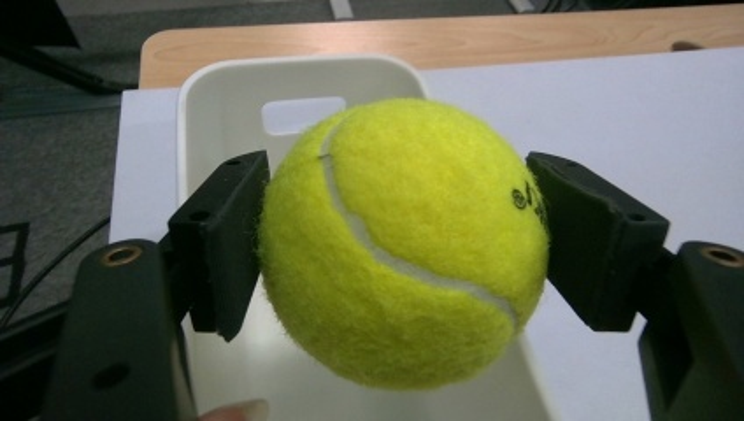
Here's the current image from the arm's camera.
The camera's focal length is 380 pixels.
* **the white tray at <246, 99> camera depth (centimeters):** 17.0
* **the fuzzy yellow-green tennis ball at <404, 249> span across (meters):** 0.054
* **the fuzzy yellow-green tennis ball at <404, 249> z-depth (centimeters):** 5.8
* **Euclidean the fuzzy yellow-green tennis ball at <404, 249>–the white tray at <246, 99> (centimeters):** 14.0
